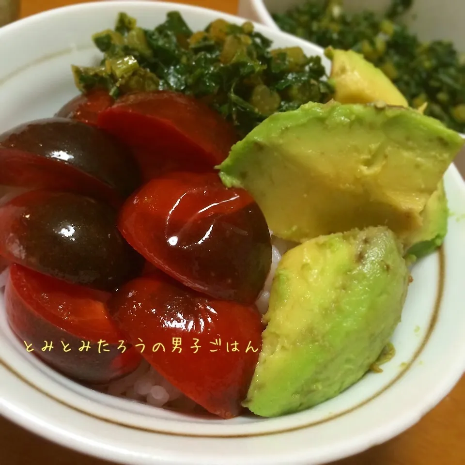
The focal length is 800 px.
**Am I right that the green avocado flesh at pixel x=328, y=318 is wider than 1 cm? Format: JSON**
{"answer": true}

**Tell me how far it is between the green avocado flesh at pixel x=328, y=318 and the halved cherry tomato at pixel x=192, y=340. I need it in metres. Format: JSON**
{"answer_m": 0.026}

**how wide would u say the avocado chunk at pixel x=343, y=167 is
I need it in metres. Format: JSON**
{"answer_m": 0.025}

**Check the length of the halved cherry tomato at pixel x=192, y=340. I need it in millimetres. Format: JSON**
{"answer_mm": 30}

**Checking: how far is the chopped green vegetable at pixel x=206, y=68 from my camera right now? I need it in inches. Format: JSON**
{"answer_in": 7.2}

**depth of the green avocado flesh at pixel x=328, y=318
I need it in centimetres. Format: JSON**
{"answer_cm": 14.8}

